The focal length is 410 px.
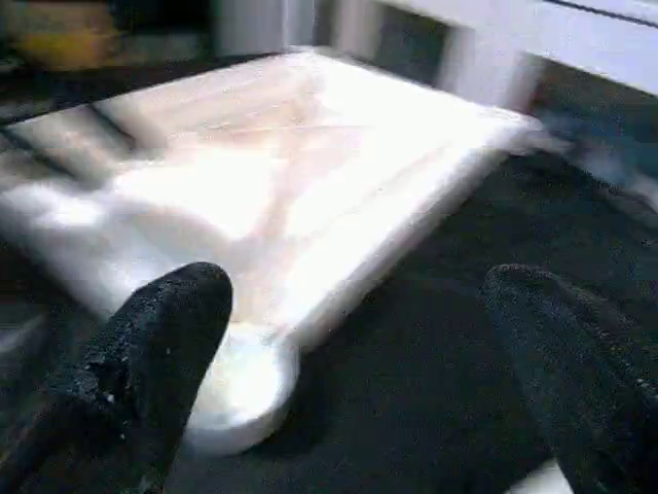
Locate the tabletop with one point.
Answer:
[267, 175]

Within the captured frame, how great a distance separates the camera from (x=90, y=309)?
28.9 cm
